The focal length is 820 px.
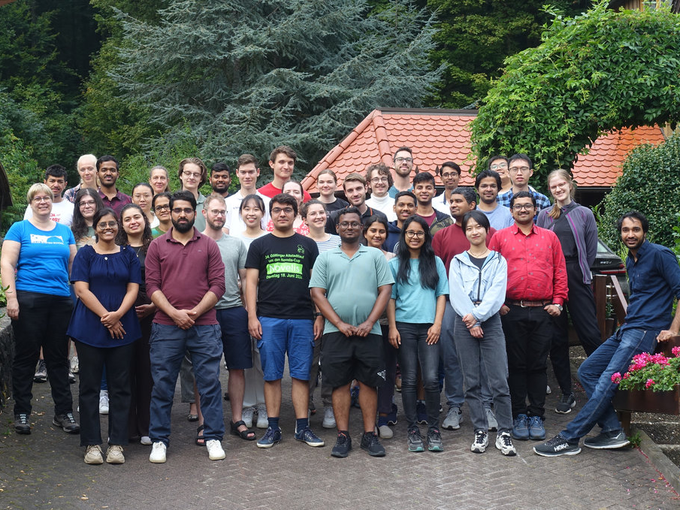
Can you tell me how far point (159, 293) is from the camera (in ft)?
21.9

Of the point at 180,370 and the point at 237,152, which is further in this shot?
the point at 237,152

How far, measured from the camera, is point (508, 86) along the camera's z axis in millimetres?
9332

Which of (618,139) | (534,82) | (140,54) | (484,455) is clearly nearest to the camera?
(484,455)

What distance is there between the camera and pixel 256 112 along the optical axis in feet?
82.0

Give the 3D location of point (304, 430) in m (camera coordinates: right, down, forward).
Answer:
(-0.30, 1.51, 7.04)

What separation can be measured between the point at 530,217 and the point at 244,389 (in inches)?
119

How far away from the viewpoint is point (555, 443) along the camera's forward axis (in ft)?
22.0

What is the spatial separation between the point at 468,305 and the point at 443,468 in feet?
4.60

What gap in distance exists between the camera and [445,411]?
810 centimetres

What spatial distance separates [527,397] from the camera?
834 cm

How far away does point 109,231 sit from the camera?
664cm

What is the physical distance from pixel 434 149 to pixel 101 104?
20.8 metres

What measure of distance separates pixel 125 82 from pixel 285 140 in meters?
6.93

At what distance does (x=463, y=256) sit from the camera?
23.4 ft

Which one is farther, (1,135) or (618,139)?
(1,135)

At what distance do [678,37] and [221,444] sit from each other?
268 inches

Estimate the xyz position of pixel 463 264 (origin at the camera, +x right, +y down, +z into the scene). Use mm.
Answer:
(1076, 78, 7095)

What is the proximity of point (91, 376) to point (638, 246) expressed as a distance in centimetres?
457

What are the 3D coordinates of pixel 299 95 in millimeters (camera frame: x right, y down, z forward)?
(-1277, -5039, 25774)

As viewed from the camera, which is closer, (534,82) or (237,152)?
(534,82)

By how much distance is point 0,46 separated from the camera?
1510 inches

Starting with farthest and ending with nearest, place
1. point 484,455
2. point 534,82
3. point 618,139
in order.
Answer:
point 618,139 > point 534,82 > point 484,455
